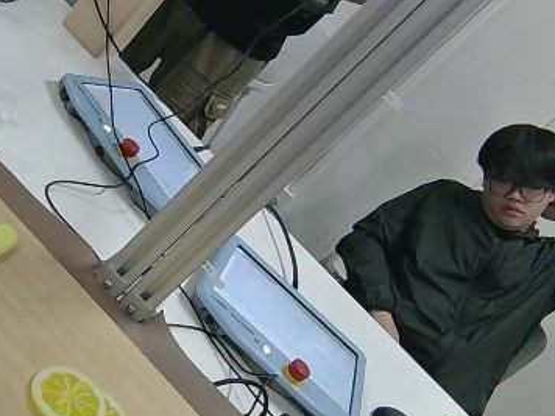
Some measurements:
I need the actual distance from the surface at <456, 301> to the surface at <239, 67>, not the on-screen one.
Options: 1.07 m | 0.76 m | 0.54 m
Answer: 0.76 m
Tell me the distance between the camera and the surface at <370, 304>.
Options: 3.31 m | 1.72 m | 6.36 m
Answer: 1.72 m
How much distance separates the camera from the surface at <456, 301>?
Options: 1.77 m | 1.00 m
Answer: 1.77 m
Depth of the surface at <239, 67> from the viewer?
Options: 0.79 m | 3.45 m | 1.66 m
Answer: 1.66 m
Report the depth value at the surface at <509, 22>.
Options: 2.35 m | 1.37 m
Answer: 2.35 m
